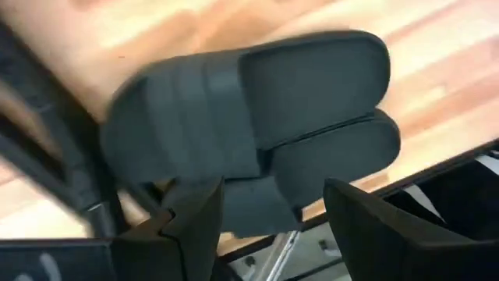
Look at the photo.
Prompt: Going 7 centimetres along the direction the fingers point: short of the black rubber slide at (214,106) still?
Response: Yes.

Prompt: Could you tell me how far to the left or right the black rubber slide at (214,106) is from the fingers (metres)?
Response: left by 0.039

